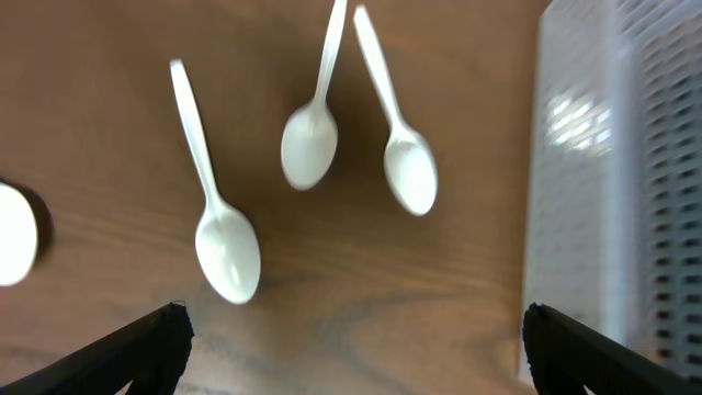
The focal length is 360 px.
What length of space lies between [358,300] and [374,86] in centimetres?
16.1

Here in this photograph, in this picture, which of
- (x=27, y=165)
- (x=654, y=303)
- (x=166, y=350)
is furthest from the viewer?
(x=654, y=303)

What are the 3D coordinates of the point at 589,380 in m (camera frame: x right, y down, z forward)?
(0.046, 0.036, 0.069)

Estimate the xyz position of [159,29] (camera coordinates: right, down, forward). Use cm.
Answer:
(-13.9, -12.1, 25.2)

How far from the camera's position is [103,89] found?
0.773 feet

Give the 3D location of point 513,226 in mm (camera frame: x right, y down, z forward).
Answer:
(124, 22, 277)

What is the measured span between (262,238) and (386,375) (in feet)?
0.40

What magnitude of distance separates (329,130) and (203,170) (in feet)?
0.29

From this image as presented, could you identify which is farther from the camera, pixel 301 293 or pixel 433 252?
pixel 433 252

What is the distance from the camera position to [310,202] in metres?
0.25

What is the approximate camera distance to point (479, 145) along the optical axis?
28.6 centimetres

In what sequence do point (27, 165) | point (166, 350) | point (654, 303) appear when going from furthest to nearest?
point (654, 303) → point (27, 165) → point (166, 350)

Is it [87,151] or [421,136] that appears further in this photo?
[421,136]

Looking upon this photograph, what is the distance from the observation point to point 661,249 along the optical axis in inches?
10.70

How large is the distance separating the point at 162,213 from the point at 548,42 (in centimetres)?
33.4

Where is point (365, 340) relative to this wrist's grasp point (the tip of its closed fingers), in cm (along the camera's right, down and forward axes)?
(0.9, 6.2, 14.3)

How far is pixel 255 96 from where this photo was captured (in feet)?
0.84

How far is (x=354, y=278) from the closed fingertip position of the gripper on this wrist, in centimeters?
15.1

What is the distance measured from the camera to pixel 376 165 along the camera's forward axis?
0.26 m

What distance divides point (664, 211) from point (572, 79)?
0.13m

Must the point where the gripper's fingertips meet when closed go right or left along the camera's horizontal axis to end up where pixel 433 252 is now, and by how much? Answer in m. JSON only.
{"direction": "right", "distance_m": 0.059}

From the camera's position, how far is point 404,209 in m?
0.26

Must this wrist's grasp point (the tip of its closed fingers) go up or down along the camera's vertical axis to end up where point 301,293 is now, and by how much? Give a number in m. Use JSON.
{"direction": "down", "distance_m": 0.029}

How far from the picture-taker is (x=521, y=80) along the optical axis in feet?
1.01

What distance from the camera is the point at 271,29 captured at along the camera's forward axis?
270 millimetres

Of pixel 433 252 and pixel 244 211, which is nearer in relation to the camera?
pixel 244 211

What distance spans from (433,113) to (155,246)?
0.724ft
